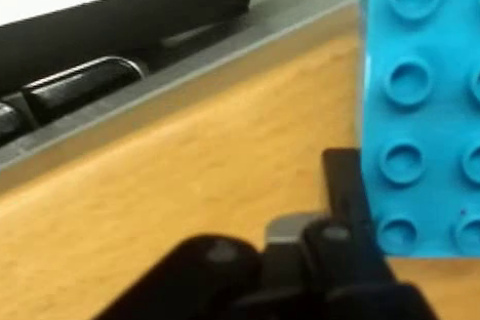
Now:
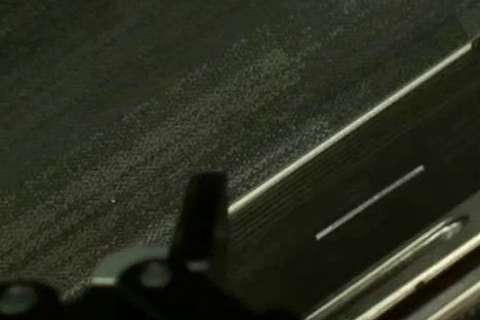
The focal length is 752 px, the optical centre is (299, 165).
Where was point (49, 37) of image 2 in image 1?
out of view
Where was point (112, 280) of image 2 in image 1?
on the gripper
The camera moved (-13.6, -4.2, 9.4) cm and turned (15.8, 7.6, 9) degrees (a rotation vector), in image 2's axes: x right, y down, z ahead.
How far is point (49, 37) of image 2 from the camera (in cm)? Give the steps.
Match in image 1: out of view, so can't triangulate
Depth ≈ 102.2 cm
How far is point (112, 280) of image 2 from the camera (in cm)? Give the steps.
Match in image 1: it moves with the camera, so can't triangulate
Depth ≈ 11.7 cm
